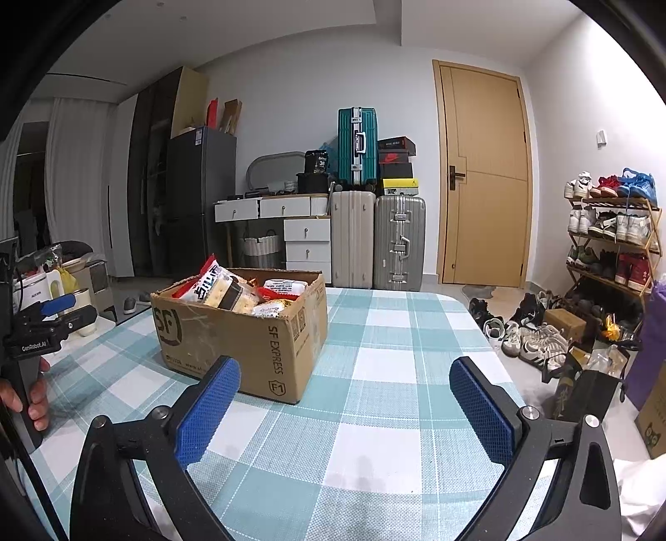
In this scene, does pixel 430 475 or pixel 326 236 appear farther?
pixel 326 236

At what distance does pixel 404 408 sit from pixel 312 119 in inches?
103.00

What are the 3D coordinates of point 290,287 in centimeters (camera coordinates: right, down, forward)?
(-7.2, 0.0, 33.4)

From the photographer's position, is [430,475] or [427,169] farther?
[427,169]

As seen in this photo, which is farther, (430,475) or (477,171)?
(477,171)

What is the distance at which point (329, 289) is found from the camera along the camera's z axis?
663 millimetres

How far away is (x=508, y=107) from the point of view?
177.6cm

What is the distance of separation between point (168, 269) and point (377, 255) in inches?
89.66

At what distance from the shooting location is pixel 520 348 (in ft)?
3.65

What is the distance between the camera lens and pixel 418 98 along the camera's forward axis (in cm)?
191.5

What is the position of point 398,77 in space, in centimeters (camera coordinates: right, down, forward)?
(53.1, -211.4, 187.1)

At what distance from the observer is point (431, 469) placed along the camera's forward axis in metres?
0.17

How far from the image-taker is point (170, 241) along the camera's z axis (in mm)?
2203

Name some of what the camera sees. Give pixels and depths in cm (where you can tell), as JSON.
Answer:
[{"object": "shoe rack", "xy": [611, 237]}, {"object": "door", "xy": [482, 179], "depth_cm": 206.8}]

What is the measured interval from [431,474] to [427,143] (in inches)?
99.23

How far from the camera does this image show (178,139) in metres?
1.84

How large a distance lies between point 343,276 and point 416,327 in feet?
5.18

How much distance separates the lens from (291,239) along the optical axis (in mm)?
1993
